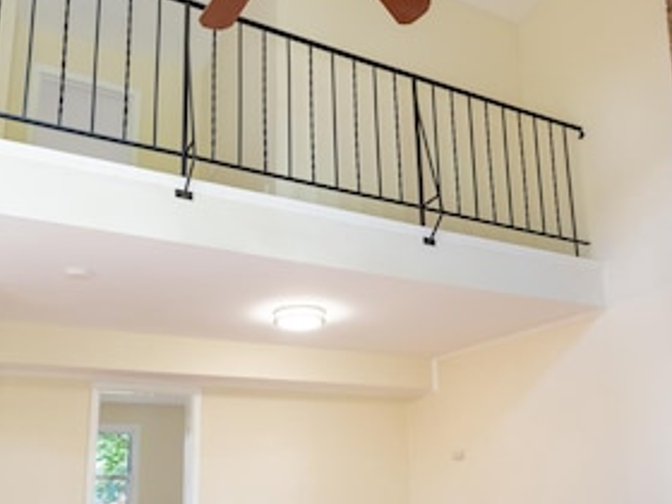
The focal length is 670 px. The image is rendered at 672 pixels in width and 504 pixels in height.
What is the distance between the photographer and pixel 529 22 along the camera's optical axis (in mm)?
6253

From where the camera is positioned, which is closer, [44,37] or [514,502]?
[514,502]

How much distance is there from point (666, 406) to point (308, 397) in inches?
113

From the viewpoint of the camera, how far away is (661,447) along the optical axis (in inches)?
166

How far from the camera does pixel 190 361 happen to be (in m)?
4.95

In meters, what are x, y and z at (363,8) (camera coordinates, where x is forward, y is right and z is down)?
(5.78, 0.19, -1.94)

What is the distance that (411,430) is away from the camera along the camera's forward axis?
634 cm

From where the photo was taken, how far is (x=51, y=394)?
4886 mm

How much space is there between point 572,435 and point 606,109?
2345mm

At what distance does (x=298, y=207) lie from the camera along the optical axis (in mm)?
3421

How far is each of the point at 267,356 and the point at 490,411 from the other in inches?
73.0

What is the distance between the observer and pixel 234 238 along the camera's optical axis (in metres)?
3.19

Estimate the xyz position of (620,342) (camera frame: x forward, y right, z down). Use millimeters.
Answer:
(4593, 1838, 618)

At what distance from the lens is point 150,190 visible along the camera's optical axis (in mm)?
3014

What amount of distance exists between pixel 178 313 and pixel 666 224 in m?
3.14

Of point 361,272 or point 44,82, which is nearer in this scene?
point 361,272

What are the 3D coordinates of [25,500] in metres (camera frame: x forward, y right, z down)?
(4.59, -2.30, 1.83)

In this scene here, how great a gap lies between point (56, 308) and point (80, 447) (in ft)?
4.69

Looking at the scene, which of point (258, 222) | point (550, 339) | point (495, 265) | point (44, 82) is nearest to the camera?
point (258, 222)

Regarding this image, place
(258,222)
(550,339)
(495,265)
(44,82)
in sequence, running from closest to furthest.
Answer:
(258,222) < (495,265) < (550,339) < (44,82)

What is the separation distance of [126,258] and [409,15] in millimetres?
1651

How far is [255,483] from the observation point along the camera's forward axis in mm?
5542

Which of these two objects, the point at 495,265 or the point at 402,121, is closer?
the point at 495,265
